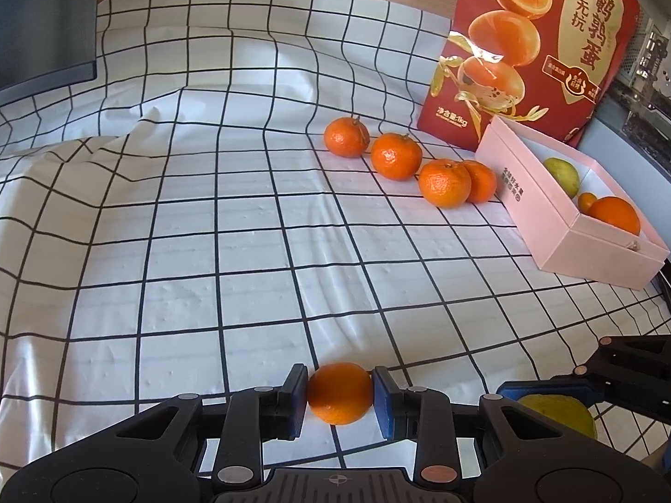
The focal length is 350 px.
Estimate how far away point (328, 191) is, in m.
0.280
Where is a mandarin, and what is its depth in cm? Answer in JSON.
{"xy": [344, 137], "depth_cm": 30.2}
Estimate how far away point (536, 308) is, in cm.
24.2
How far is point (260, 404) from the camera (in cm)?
9.9
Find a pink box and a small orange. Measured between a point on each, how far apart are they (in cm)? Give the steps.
Pink box: at (570, 243), depth ≈ 24.6 cm
Small orange: at (339, 389), depth ≈ 13.8 cm
Difference across the image ≈ 21.6 cm
Depth difference = 24.6 − 13.8 = 10.8 cm
Distance = √(difference across the image² + depth difference²) = √(21.6² + 10.8²) = 24.1 cm
